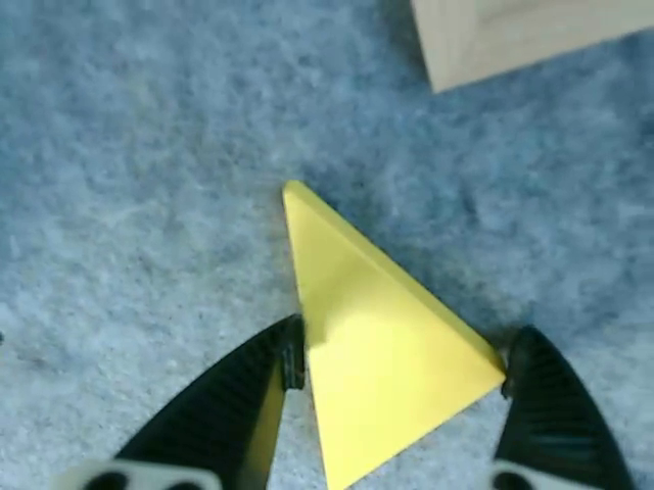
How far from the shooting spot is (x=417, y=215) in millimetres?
109

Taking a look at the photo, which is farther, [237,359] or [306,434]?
[306,434]

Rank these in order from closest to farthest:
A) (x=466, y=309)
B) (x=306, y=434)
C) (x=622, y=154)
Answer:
(x=622, y=154)
(x=466, y=309)
(x=306, y=434)

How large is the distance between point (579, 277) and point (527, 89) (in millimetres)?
45

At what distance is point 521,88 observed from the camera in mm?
94

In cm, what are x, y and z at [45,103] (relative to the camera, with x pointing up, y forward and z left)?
(3.5, 11.3, 7.2)

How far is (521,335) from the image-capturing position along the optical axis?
11.2 centimetres

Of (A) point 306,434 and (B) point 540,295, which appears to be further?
(A) point 306,434

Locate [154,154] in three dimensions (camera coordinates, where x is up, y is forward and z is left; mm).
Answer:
(22, 114, 45)

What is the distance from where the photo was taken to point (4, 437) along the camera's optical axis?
0.171 metres

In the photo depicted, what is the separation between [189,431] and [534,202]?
8.5 centimetres

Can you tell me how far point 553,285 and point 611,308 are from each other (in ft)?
0.050

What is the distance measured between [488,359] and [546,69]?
0.212 feet

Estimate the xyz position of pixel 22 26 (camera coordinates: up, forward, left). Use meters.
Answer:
(0.052, 0.107, 0.074)

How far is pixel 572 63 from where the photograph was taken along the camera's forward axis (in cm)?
9.1

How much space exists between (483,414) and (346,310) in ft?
0.176

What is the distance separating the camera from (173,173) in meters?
0.115

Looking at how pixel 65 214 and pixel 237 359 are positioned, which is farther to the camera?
pixel 65 214

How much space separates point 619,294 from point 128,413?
15.2 cm

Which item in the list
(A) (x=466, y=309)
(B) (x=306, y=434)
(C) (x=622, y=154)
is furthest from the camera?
(B) (x=306, y=434)

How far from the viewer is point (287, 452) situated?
6.00 inches

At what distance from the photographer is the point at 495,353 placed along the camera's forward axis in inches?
4.49

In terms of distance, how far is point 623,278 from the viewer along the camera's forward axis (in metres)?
0.107
